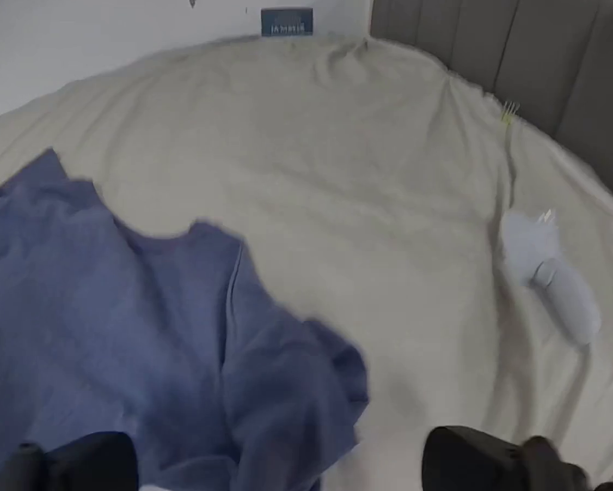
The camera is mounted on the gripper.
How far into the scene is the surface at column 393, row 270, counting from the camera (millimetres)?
The camera is 229 millimetres from the surface at column 393, row 270.
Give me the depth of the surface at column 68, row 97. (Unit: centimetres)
Roughly 55.0 centimetres from the viewpoint.
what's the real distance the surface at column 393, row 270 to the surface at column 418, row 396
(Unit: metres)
My estimate is 0.096 metres.
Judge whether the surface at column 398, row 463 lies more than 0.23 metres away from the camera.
No
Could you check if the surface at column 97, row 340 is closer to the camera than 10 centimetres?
No
